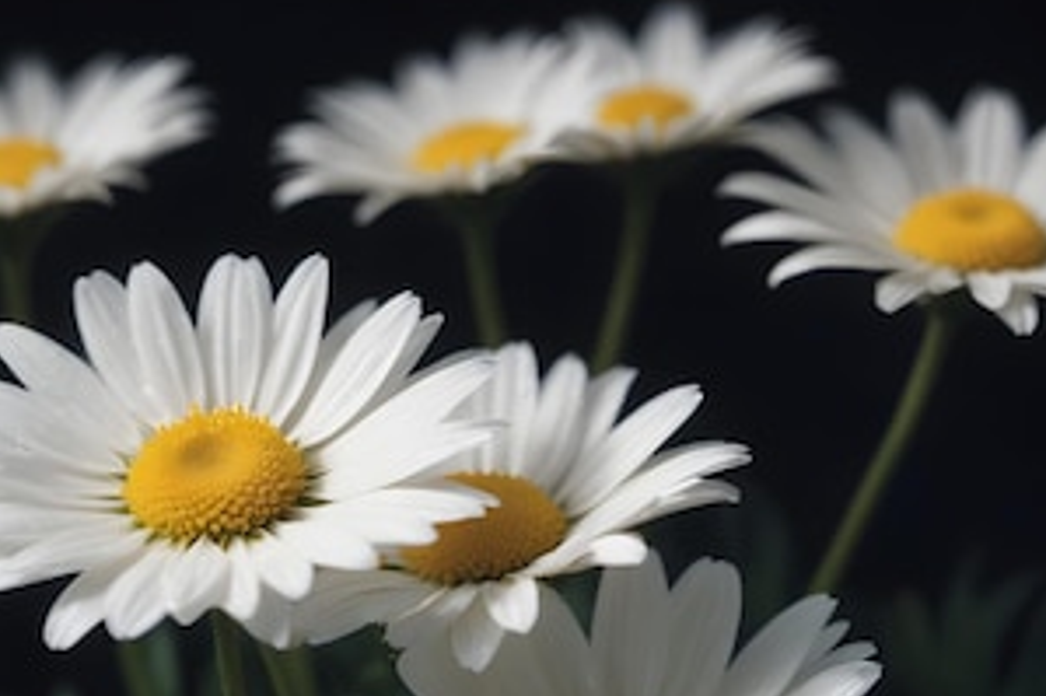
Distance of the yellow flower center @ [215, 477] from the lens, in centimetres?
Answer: 35.1
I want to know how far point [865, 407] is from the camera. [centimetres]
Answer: 56.9
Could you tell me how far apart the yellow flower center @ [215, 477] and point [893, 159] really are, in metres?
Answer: 0.114
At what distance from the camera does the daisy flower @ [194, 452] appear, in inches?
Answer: 14.0
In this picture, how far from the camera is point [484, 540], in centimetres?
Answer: 35.5
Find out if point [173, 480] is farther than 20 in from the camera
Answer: Nope.
